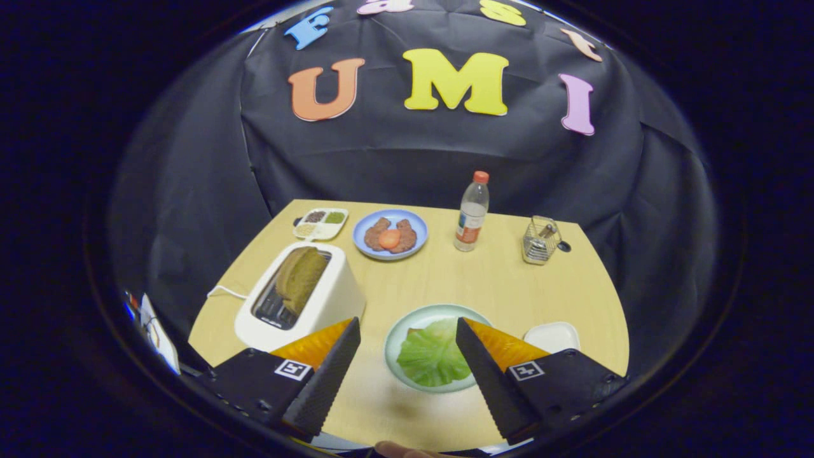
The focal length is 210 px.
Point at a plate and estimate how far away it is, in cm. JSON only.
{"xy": [394, 214], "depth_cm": 62.1}
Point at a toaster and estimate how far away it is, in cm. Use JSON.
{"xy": [269, 326], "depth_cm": 17.7}
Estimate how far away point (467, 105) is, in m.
0.545
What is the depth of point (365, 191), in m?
0.790
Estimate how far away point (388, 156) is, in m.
0.698
